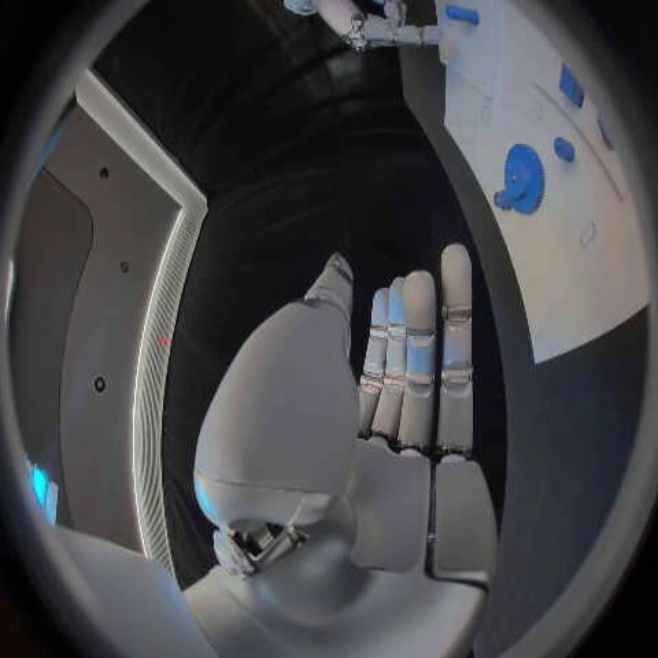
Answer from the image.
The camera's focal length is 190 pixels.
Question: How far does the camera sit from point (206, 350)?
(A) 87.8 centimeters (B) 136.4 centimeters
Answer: (A)

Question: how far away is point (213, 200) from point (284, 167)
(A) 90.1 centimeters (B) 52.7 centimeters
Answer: (A)

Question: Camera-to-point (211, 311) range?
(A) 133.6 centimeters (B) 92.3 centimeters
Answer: (B)

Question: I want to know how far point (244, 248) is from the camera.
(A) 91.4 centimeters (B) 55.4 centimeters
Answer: (A)

